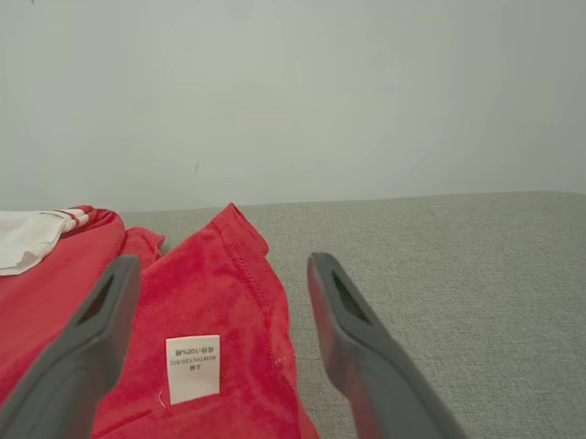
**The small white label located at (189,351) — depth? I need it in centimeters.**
Along the camera's viewing axis, the small white label located at (189,351) is 21.0 cm out.

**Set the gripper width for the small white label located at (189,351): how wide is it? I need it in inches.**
The true width of the small white label located at (189,351) is 1.0 in.

